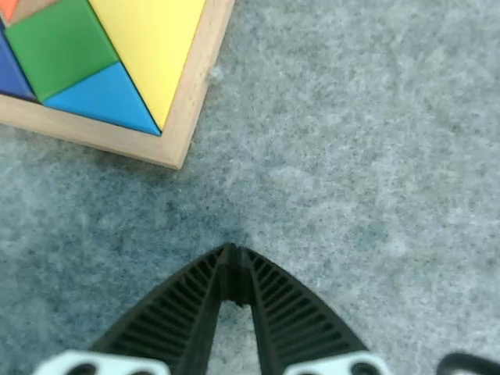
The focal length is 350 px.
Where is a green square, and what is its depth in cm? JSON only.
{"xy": [61, 46], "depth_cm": 13.4}
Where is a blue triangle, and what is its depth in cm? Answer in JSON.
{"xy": [106, 97], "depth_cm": 13.1}
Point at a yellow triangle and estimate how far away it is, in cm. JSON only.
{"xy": [150, 31], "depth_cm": 13.6}
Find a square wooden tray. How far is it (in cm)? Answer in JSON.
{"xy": [166, 150], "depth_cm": 13.0}
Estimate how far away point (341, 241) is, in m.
0.133
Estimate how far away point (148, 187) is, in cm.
13.5
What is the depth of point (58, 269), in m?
0.129
